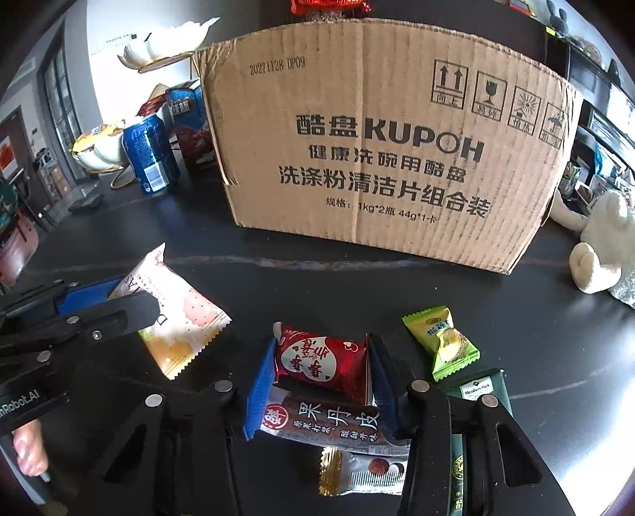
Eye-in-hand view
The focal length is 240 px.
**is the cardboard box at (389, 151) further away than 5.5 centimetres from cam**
Yes.

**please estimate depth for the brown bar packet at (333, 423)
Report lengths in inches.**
I'd say 3.6 inches.

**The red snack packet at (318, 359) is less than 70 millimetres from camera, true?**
No.

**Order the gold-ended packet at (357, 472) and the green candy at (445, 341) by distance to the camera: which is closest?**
It looks like the gold-ended packet is nearer.

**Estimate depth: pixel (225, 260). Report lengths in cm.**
18.2 centimetres.

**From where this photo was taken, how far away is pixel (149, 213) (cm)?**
Looks like 24.4 centimetres.

